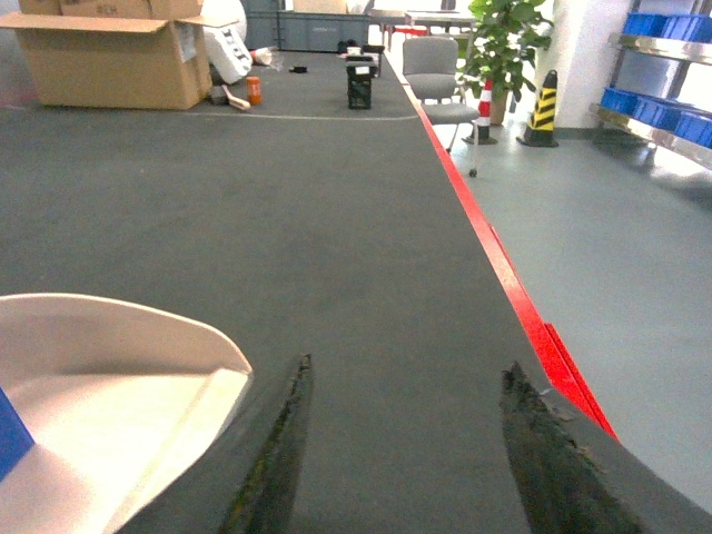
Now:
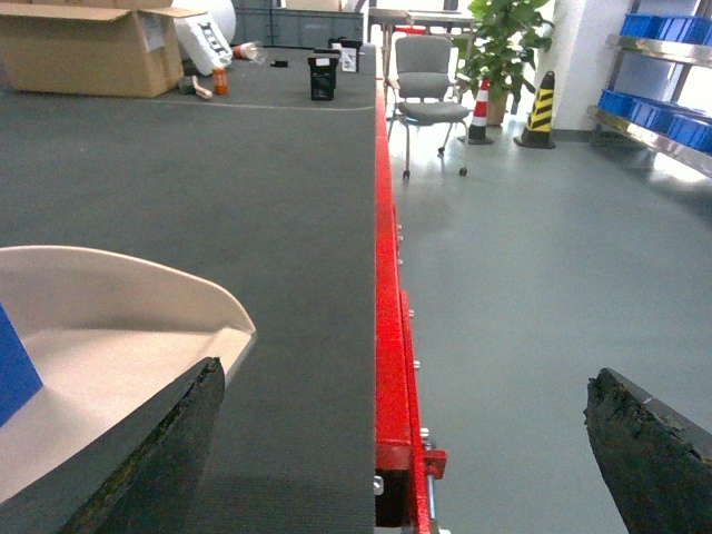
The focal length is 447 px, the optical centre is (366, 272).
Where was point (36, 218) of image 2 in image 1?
[128, 252]
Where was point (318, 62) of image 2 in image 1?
[358, 71]
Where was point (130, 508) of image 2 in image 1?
on the gripper
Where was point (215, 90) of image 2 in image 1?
[249, 100]
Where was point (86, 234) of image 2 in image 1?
[189, 269]
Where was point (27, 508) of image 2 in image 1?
on the gripper
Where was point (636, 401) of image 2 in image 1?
on the gripper
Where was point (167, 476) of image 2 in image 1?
on the gripper
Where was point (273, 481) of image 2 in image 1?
out of view
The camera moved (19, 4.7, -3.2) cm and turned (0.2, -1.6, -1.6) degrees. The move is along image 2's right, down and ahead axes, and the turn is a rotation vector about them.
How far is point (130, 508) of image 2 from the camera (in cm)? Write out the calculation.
Match in image 1: it moves with the camera, so can't triangulate
Estimated depth ≈ 6.8 cm
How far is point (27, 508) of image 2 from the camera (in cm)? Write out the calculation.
Match in image 1: it moves with the camera, so can't triangulate
Estimated depth ≈ 5.9 cm
